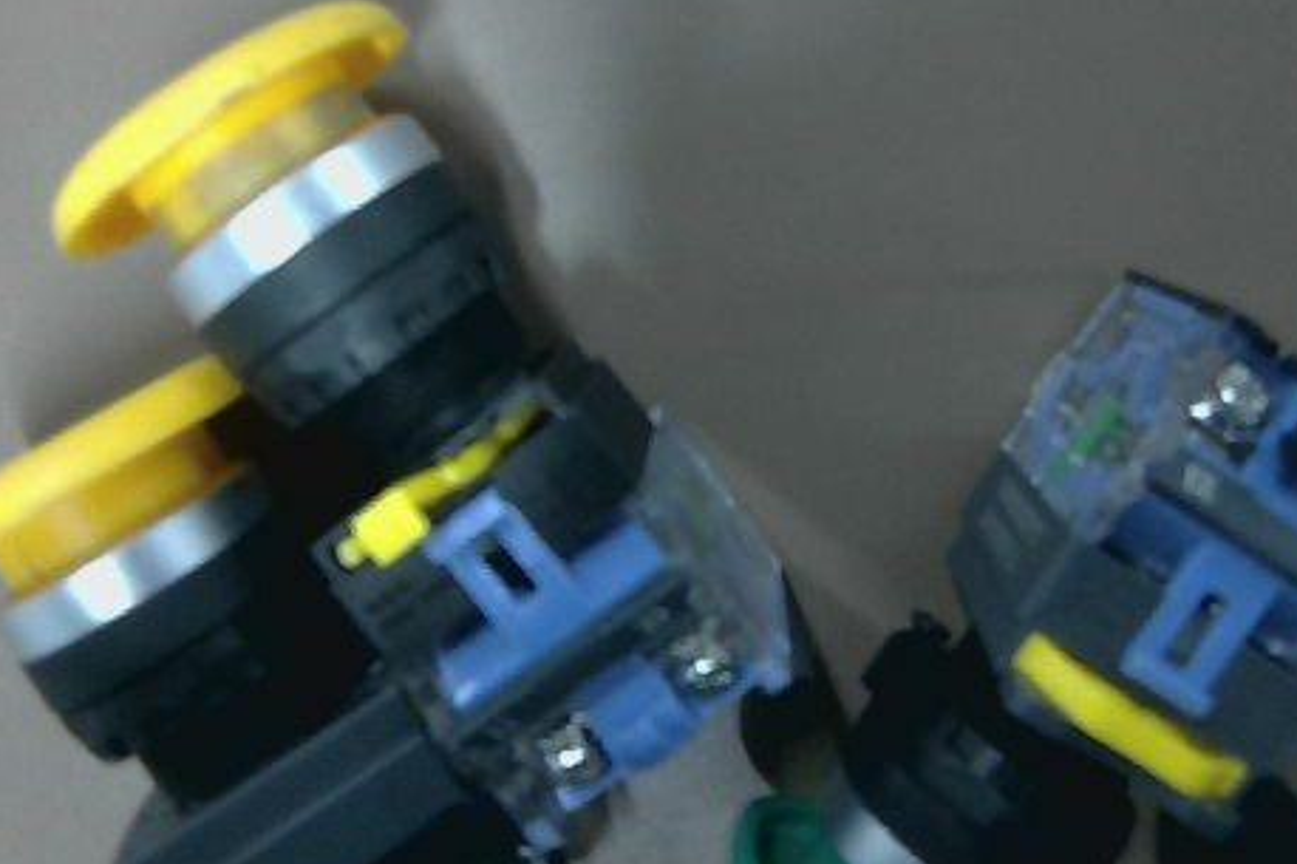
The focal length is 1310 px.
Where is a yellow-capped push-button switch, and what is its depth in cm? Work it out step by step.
Location: (126, 468)
Edges: (42, 443), (104, 551)
Span in pixels = sqrt((104 - 42)^2 + (551 - 443)^2) = 125 px
Physical span ≈ 1.3 cm
Depth = focal length * physical span / span in pixels = 1310 * 1.3 / 125 = 13.6 cm
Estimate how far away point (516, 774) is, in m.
0.127
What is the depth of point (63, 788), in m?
0.172
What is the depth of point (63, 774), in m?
0.172
